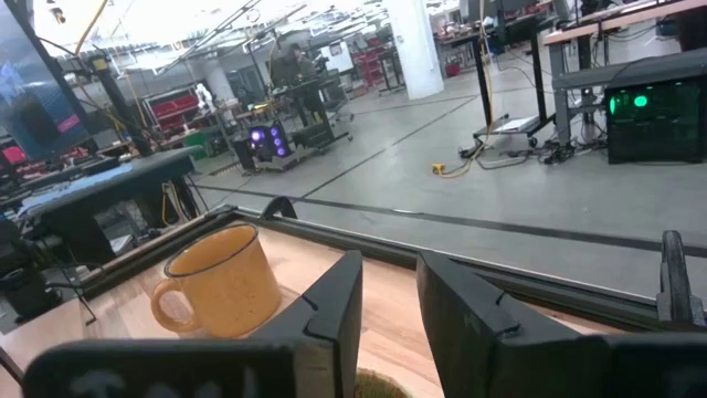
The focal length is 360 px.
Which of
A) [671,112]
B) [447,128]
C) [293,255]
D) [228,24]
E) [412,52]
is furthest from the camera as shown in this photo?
[412,52]

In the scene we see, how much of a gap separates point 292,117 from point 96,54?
12.750 feet

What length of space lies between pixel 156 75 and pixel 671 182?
5.271 meters

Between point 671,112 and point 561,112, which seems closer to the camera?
point 671,112

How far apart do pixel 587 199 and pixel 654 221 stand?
398 mm

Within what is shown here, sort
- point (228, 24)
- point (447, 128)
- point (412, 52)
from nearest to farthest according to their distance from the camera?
point (447, 128), point (228, 24), point (412, 52)

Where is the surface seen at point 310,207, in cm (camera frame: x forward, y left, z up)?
(336.3, 40.6, -5.6)

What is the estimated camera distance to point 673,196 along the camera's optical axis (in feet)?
5.807

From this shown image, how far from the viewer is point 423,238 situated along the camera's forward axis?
224.7 cm

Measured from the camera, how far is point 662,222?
1620 mm

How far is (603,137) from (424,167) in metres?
1.413

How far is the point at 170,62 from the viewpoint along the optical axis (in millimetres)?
4588

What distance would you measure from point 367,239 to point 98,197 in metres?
0.854

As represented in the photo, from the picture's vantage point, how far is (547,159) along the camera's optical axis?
2647 millimetres

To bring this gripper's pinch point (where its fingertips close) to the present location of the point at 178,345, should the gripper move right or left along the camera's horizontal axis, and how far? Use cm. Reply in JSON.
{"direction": "left", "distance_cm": 2.8}

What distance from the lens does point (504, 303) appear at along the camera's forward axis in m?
0.069

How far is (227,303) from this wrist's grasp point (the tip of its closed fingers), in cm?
33.2

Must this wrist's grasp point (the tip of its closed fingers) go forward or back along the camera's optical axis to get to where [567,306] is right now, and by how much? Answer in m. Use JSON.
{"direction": "forward", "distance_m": 0.186}

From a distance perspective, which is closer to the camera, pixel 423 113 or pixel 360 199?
pixel 360 199

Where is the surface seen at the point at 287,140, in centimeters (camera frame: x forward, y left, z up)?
(504.8, 93.7, 84.9)

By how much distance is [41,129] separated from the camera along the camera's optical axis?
0.944 metres

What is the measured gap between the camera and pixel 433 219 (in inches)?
94.80

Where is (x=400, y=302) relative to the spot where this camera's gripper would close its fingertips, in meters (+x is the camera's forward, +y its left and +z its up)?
(0.266, -0.038, -0.087)

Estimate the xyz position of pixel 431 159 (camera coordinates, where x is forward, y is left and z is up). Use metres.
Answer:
(3.528, -0.758, 0.408)

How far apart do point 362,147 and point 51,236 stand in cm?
404.6

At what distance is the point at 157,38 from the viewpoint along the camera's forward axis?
443.5 centimetres
